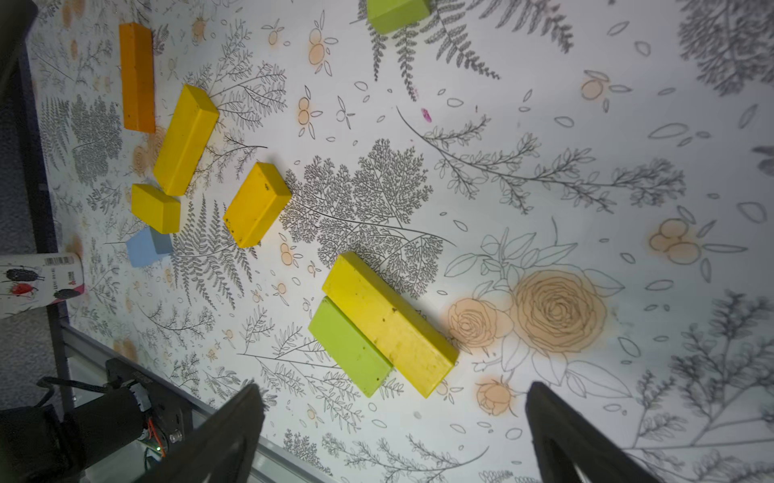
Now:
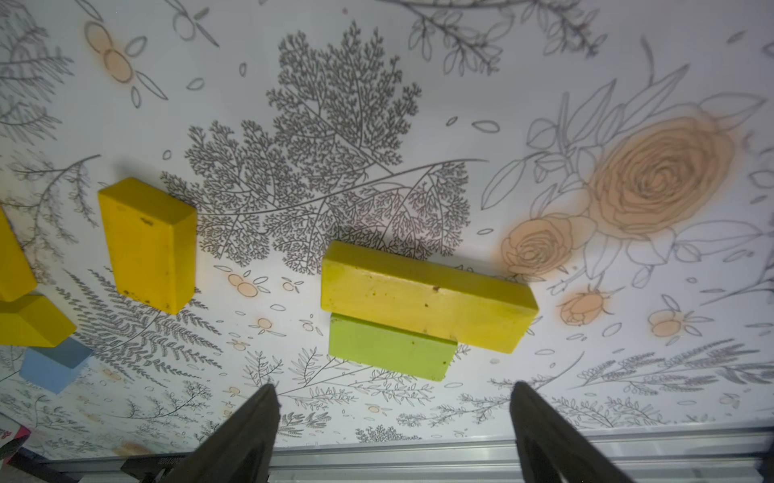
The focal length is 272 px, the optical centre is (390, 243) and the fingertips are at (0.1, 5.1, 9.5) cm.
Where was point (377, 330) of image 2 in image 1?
[345, 322]
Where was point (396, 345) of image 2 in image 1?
[352, 343]
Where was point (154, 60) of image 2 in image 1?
[320, 122]
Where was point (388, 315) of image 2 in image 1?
[357, 315]
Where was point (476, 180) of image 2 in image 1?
[446, 255]
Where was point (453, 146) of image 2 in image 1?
[440, 228]
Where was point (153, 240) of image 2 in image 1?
[262, 198]
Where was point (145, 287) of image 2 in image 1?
[238, 221]
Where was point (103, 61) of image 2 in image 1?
[299, 112]
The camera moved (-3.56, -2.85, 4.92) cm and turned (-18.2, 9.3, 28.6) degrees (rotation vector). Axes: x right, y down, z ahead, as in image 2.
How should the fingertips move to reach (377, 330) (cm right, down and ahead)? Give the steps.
Same point in image 1: (345, 322)
Lens distortion: small
Without the rotation = (345, 322) rotated by (18.2, -9.3, -28.6) degrees = (325, 260)
Shift in y = 260 - 330 = -70 px
Pixels from centre = 260 - 243 = 17 px
Depth = (focal length * move down - pixels from centre * move ahead) / shift = (272 * (-2.85) - 17 * 4.92) / (-70) = (-775.2 - 83.64) / (-70) = -858.84 / (-70) = 12.3 cm
Right of the camera: about -0.6 cm
Down from the camera: about 3.7 cm
From the fingertips = (right, down, depth) - fingertips = (-0.6, 3.7, 12.3) - (0.1, 5.1, 9.5) = (-0.7, -1.4, 2.8) cm
Between the fingers? no
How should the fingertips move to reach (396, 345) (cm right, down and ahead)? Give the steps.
Same point in image 1: (352, 343)
Lens distortion: small
Without the rotation = (352, 343) rotated by (18.2, -9.3, -28.6) degrees = (342, 273)
Shift in y = 273 - 345 = -72 px
Pixels from centre = 273 - 243 = 30 px
Depth = (focal length * move down - pixels from centre * move ahead) / shift = (272 * (-2.85) - 30 * 4.92) / (-72) = (-775.2 - 147.6) / (-72) = -922.8 / (-72) = 12.8 cm
Right of the camera: about 0.3 cm
Down from the camera: about 4.5 cm
From the fingertips = (right, down, depth) - fingertips = (0.3, 4.5, 12.8) - (0.1, 5.1, 9.5) = (0.2, -0.6, 3.3) cm
Between the fingers? no
